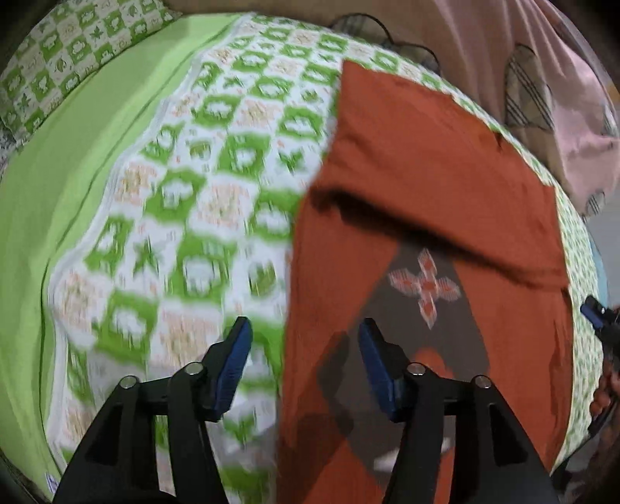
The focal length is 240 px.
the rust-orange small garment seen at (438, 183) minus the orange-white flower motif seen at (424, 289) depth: 3.1 cm
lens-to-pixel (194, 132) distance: 15.8 cm
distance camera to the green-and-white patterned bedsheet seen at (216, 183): 15.1 cm
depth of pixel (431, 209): 17.6 cm
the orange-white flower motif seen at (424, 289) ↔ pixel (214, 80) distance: 26.6 cm
